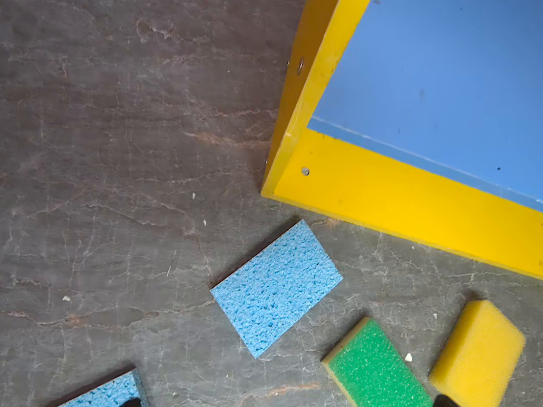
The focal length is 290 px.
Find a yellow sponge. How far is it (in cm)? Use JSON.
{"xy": [472, 372], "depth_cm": 31.6}
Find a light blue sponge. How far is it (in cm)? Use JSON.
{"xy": [265, 297], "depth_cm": 29.1}
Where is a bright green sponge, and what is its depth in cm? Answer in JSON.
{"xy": [374, 377], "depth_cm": 29.5}
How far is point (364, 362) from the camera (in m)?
0.296
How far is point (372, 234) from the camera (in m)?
0.349
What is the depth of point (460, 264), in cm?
37.1
